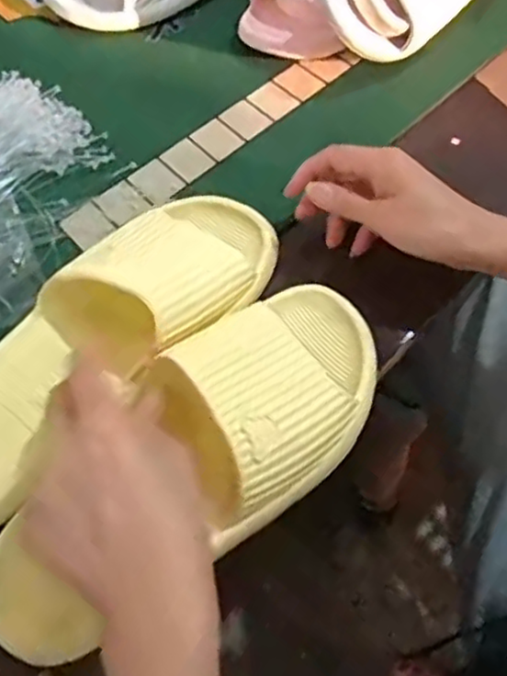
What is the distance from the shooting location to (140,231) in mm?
443

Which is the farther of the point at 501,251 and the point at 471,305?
the point at 471,305

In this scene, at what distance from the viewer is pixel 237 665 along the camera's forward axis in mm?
853

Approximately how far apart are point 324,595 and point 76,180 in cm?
59.9

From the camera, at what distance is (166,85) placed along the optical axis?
1.832 ft

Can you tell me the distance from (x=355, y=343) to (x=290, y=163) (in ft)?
0.598

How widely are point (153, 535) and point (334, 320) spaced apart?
0.594ft

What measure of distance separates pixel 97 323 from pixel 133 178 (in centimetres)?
13.0

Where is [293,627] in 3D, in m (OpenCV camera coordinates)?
(0.050, 0.326, 0.871)

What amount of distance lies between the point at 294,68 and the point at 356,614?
25.22 inches

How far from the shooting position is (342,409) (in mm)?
402

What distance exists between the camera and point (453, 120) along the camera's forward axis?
0.534m

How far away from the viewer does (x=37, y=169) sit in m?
0.520

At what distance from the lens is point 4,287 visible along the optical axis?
47.3 centimetres

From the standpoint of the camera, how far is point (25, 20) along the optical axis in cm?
60.2

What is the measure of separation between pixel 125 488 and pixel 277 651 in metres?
0.624

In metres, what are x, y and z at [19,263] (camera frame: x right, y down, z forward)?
(-0.163, -0.056, 0.485)

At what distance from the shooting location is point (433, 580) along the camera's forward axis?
34.05 inches

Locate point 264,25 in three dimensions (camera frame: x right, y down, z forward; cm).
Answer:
(0.8, -27.6, 55.7)
